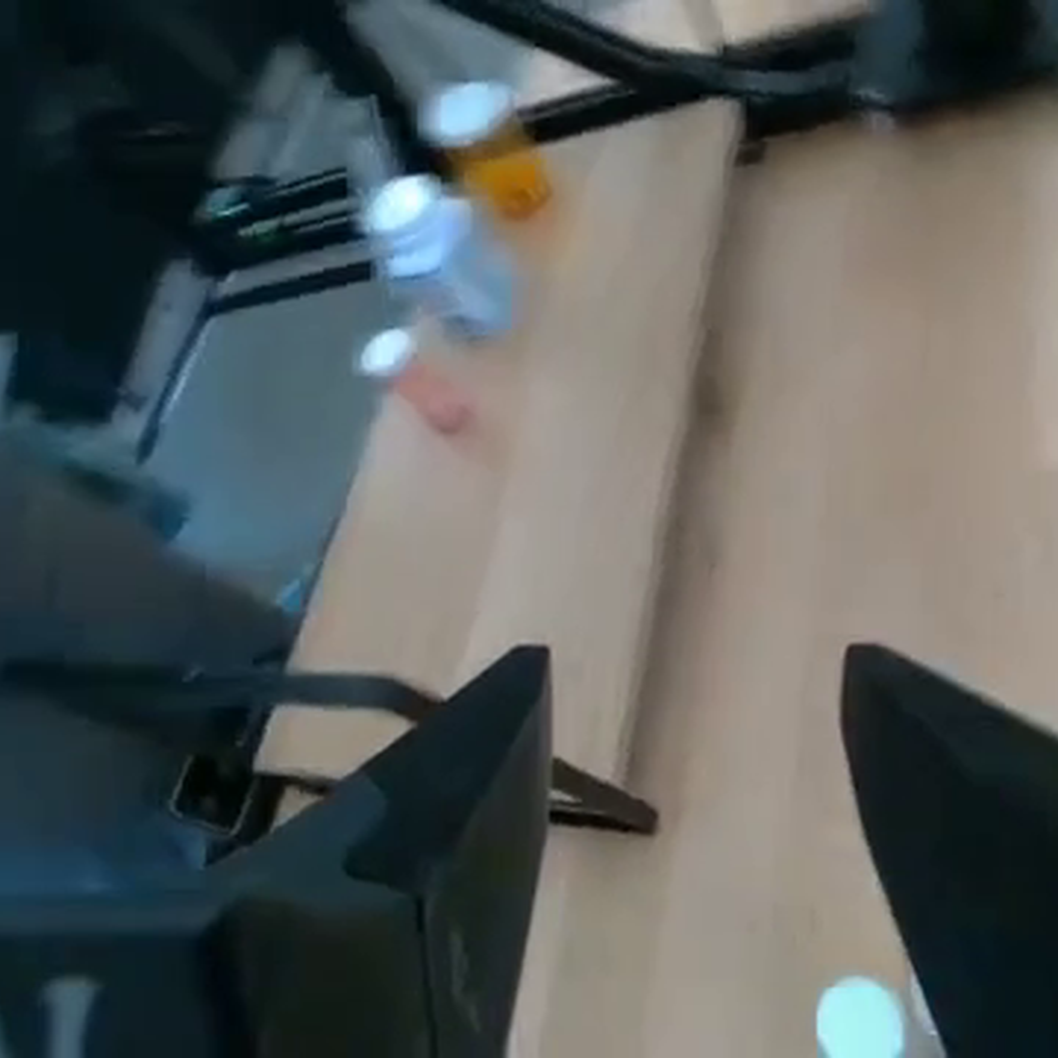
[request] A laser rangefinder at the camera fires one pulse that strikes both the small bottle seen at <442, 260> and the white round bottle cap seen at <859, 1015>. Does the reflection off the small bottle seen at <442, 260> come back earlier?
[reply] no
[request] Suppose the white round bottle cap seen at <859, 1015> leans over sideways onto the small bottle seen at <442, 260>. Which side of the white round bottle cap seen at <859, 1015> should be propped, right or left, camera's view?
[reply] left
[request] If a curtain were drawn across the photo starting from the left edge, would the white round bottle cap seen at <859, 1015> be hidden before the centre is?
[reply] no
